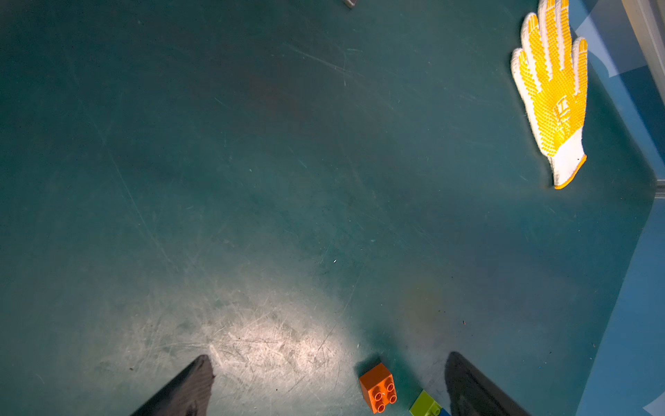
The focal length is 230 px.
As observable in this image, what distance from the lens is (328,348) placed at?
234 millimetres

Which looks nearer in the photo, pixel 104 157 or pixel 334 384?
pixel 104 157

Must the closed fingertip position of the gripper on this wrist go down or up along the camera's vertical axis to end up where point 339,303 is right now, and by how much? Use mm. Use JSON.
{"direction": "down", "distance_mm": 28}

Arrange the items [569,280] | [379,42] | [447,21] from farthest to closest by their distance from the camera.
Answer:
[569,280] > [447,21] > [379,42]

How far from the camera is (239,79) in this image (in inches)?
6.63

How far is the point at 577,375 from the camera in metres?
0.504

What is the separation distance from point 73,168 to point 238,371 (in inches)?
7.08

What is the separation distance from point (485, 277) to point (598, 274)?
36.1 centimetres

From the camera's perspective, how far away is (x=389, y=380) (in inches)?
9.81

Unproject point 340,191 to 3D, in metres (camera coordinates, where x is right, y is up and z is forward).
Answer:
(0.010, 0.023, 0.213)

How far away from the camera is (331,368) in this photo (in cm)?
23.9

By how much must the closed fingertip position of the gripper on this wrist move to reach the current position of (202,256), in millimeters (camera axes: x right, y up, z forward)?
(-96, 24, 81)

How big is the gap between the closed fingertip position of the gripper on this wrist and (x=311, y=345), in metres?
0.146

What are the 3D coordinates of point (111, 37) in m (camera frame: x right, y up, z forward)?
(-0.130, 0.102, 0.139)

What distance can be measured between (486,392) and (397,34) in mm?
252

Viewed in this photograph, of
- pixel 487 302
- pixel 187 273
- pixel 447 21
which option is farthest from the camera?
pixel 487 302

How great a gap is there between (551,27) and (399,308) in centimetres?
35.6

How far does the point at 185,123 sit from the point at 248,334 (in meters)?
0.161

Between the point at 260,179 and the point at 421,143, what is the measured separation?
0.167 m

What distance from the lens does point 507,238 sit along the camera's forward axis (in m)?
0.327

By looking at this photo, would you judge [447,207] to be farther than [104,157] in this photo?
Yes

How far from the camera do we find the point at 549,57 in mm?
281

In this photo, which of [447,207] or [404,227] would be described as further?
[447,207]

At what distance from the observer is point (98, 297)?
0.154 metres

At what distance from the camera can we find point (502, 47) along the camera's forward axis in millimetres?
267

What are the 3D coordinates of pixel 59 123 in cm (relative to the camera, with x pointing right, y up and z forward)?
(-15.7, 5.3, 13.5)

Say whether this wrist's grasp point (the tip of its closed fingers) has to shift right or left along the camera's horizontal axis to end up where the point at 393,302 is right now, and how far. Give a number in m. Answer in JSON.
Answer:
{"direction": "right", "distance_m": 0.072}
